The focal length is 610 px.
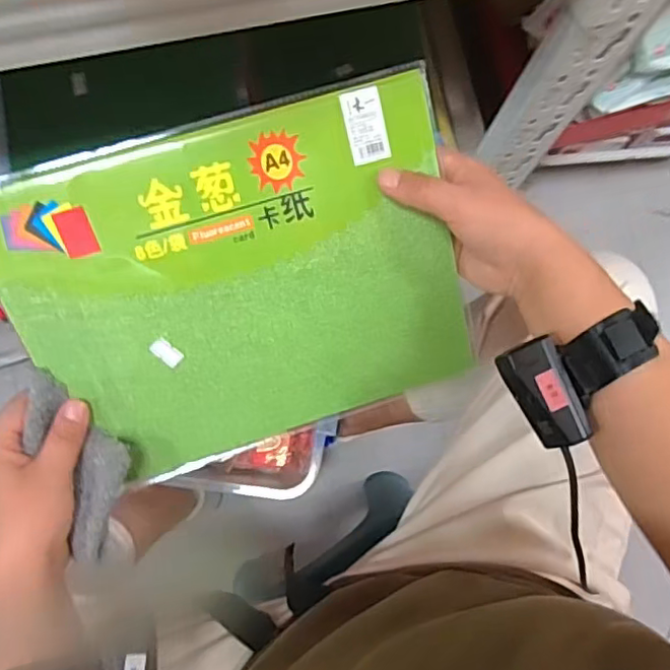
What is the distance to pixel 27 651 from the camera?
0.353 metres

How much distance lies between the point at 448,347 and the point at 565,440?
130mm

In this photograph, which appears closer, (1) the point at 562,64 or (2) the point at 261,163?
(2) the point at 261,163

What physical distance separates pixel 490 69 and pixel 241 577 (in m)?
0.790

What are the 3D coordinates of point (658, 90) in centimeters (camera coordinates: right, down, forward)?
(39.5, -29.0, 76.3)

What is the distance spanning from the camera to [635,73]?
2.389ft

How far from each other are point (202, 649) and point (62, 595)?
0.494ft

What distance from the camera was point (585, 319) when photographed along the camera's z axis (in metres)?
0.374

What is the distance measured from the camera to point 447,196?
396mm

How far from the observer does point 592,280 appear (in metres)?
0.378

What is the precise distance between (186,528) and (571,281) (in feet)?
2.123

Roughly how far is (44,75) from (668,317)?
0.942 m

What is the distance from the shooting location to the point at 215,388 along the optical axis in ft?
1.451

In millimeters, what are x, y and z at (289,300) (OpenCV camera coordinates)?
(-30, -20, 432)

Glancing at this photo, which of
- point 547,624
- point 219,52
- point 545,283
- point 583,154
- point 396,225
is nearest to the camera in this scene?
point 547,624

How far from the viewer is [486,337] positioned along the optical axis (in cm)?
63.0

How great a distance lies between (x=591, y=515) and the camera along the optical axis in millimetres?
499

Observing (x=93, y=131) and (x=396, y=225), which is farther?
(x=93, y=131)

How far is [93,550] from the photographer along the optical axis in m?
0.398

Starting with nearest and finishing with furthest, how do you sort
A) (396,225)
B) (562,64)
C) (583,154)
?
(396,225) → (562,64) → (583,154)

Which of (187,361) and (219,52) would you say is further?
(219,52)

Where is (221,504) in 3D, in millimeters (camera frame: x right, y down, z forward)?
(-159, 246, 860)

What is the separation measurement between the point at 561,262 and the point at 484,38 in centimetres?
57.7
